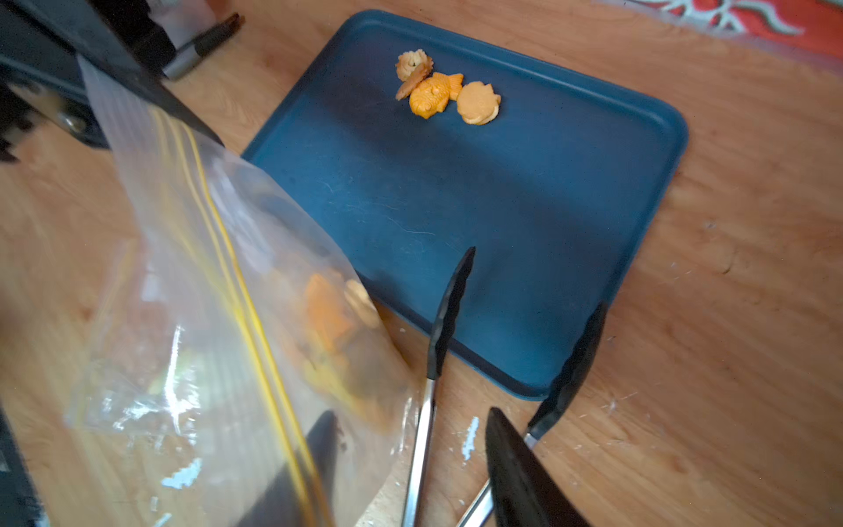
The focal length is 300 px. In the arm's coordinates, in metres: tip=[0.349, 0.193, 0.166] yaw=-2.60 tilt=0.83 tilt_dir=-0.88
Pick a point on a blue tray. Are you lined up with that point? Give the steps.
Blue tray: at (542, 185)
Spot straight below the gripper: (444, 395)
Error right in the picture: about 0.095 m
Error up in the picture: about 0.165 m
Picture right, in the arm's axes = (cos(yaw), sin(yaw)) = (cos(-2.60), sin(-2.60)) = (-0.857, -0.516)
Picture up, in the arm's axes = (-sin(yaw), cos(yaw)) = (0.516, -0.857)
Move = error right * picture right + error up * picture up = 0.095 * (-0.857, -0.516) + 0.165 * (0.516, -0.857) = (0.004, -0.190) m
New position = tip + move = (0.349, 0.193) + (0.004, -0.190) = (0.353, 0.003) m
Length of the move = sqrt(0.004^2 + (-0.190)^2) = 0.190 m
Lined up (within 0.02 m)? 0.190 >= 0.02, so no
